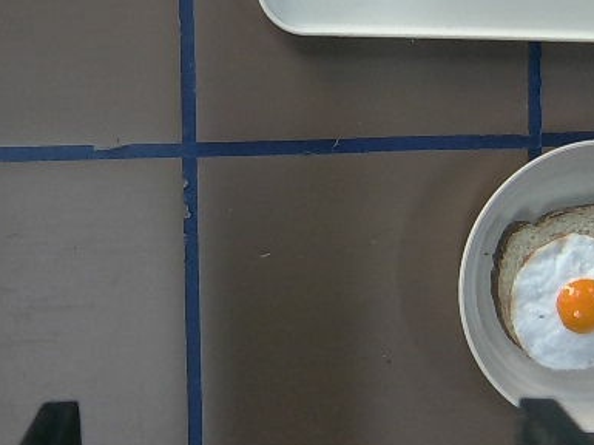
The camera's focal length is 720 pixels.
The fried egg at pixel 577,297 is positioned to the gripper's right.
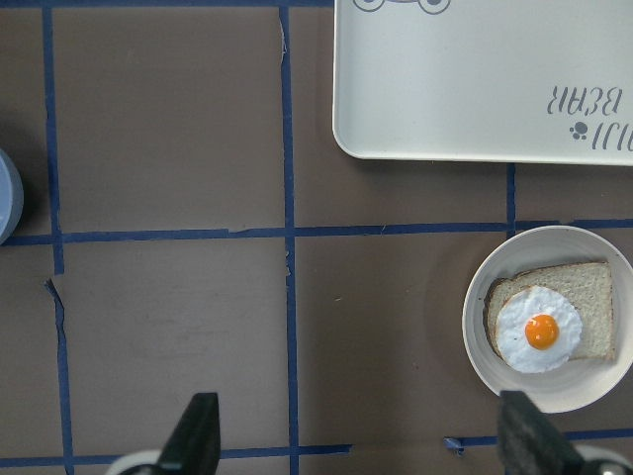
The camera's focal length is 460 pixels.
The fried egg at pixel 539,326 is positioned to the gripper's right.
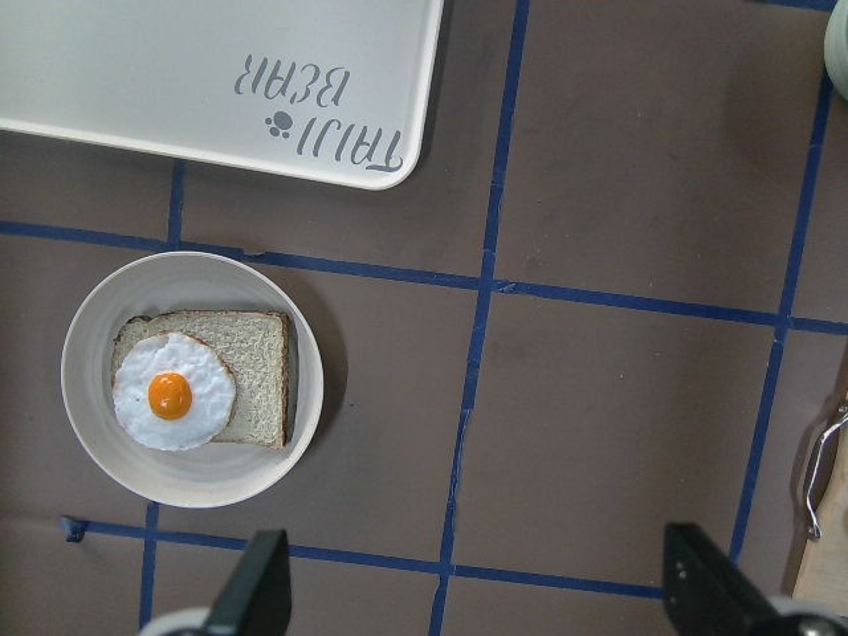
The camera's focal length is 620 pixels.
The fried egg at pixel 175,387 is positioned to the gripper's left.
